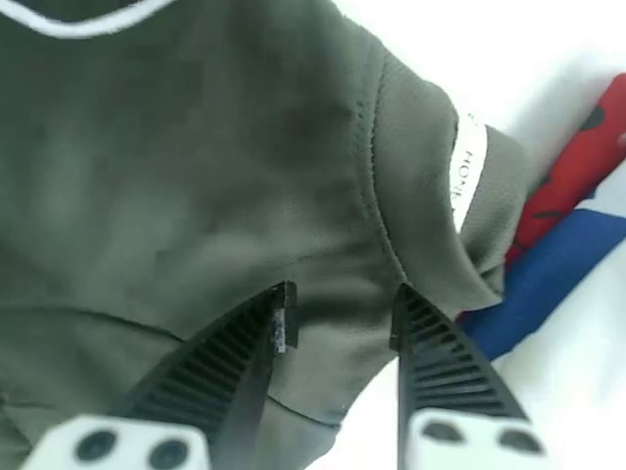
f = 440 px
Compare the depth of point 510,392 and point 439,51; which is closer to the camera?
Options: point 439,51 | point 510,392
point 510,392
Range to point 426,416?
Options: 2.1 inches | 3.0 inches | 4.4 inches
3.0 inches
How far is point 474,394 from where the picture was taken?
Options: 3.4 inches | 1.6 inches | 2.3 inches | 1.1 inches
3.4 inches
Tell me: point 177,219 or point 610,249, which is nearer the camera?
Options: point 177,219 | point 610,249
point 610,249
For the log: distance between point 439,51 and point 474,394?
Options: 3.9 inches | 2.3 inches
3.9 inches
